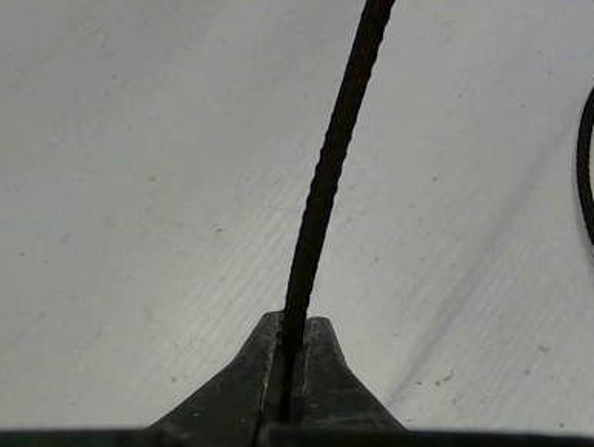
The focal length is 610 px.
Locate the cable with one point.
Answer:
(348, 119)

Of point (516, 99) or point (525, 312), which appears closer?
point (525, 312)

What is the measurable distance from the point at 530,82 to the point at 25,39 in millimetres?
229

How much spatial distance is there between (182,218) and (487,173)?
0.115 meters

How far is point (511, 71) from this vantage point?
238 mm

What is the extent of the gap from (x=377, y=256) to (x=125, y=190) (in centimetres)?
10.5

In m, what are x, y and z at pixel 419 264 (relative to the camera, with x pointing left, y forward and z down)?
(-0.043, 0.208, 0.014)

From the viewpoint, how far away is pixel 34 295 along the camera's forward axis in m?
0.230

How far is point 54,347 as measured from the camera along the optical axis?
0.218 m

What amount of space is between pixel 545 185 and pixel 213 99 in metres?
0.137

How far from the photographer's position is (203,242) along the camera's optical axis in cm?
22.7

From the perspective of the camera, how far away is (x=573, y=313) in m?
0.191

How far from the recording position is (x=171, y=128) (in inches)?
10.02

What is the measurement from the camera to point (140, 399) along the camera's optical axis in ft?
0.668

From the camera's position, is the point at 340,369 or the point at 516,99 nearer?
the point at 340,369

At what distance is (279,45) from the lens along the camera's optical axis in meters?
0.265

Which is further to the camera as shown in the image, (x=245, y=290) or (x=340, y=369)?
(x=245, y=290)

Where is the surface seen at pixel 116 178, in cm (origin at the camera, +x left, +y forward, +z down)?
(7.3, 24.8, -1.8)
